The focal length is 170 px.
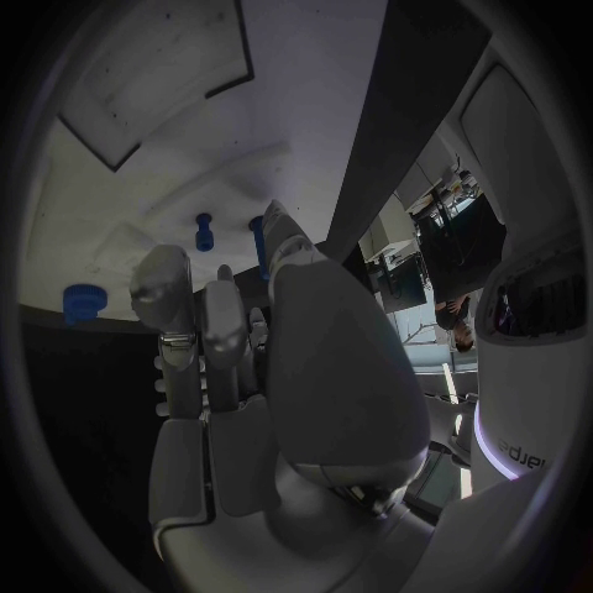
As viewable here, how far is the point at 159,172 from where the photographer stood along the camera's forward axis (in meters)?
0.067

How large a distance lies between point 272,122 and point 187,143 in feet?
0.155

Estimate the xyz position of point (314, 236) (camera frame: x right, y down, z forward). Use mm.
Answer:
(31, -67, 226)

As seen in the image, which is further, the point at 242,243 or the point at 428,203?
the point at 428,203

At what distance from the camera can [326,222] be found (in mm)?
205

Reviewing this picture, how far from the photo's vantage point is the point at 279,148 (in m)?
0.089

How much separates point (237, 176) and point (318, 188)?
0.251ft

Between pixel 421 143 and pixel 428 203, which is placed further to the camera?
pixel 428 203

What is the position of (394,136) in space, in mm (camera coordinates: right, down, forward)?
(87, -108, 101)

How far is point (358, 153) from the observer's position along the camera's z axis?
113 mm

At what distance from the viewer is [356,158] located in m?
0.118

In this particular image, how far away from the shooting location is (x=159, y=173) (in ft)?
0.223

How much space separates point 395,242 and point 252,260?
1.509 m

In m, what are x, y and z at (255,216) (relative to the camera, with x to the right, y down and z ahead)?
(-0.032, -0.055, 0.136)

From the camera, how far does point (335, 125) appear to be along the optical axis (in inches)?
3.33

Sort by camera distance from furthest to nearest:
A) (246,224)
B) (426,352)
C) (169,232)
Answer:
(426,352), (246,224), (169,232)

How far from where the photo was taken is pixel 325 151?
0.102 metres

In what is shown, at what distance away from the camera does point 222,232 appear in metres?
0.137

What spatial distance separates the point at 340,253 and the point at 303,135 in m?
0.283

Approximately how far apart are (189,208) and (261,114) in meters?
0.068

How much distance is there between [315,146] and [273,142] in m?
0.031

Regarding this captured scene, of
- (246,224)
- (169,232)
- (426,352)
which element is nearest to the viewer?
(169,232)
